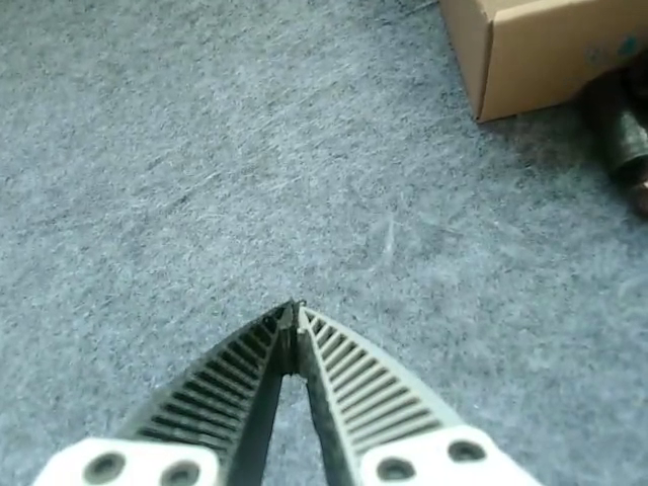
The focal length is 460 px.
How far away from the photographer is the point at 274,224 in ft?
0.621

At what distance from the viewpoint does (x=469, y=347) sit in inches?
6.07

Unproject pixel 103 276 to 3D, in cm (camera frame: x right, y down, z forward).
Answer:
(-9.6, 1.5, 19.9)

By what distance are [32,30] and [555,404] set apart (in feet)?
1.093

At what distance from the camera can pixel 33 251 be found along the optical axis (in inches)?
8.42

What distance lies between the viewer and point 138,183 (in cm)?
21.4

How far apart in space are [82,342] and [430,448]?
16.4 centimetres

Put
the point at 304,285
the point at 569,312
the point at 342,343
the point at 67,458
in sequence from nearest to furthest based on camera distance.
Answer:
1. the point at 67,458
2. the point at 342,343
3. the point at 569,312
4. the point at 304,285

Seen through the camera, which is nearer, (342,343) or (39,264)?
(342,343)

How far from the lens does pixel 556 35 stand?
0.143m

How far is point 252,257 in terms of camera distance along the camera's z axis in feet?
0.610

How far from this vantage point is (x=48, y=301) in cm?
20.2

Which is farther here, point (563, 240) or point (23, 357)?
point (23, 357)

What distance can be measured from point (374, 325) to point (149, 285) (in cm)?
9.6

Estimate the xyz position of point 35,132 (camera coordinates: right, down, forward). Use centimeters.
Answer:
(-15.2, -5.9, 24.3)

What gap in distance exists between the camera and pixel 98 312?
0.636 ft

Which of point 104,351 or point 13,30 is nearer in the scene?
point 104,351

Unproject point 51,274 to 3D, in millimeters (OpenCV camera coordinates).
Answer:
(-123, 14, 207)

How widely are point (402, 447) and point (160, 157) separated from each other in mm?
182

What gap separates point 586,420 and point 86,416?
6.97 inches

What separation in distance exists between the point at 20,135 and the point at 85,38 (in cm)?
6.6

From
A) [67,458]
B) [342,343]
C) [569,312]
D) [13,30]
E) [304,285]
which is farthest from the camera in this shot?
[13,30]

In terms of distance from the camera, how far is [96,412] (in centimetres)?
17.8
